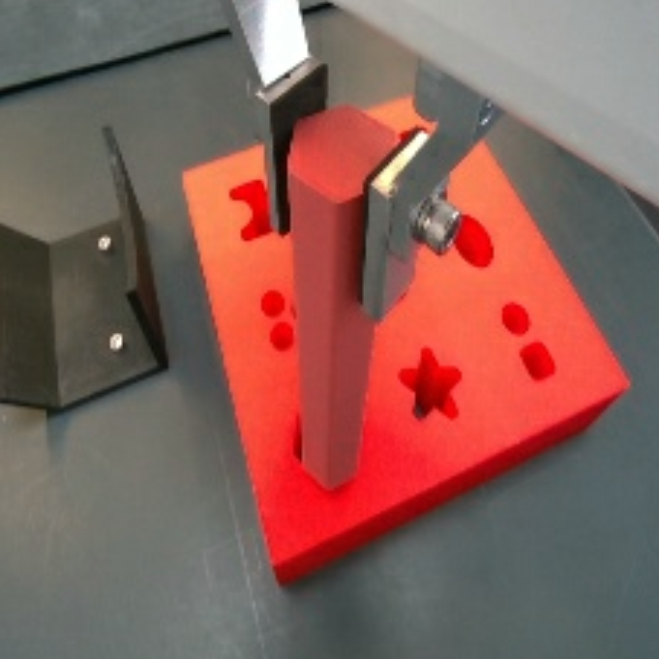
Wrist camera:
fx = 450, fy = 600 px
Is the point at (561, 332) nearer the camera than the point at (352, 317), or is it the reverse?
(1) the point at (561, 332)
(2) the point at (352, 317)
(2)
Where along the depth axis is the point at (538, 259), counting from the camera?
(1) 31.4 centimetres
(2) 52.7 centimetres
(1)
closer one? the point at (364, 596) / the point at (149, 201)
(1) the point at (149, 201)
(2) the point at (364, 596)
(2)
